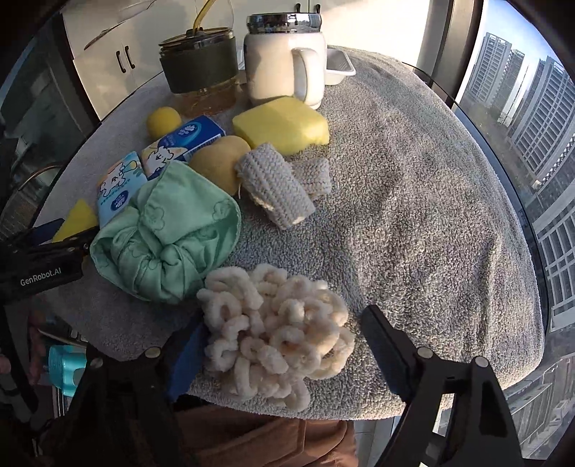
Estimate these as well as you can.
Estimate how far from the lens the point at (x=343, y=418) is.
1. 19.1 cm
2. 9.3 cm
2.

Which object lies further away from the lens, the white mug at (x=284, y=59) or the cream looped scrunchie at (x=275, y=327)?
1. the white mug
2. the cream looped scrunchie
1.

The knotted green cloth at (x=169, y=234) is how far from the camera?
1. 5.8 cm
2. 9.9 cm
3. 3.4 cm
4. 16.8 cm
2.

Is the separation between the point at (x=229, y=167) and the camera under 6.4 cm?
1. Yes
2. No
2.

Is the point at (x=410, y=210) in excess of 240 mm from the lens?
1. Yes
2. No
2.

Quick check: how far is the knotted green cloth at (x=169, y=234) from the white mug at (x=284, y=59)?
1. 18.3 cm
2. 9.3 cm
1.

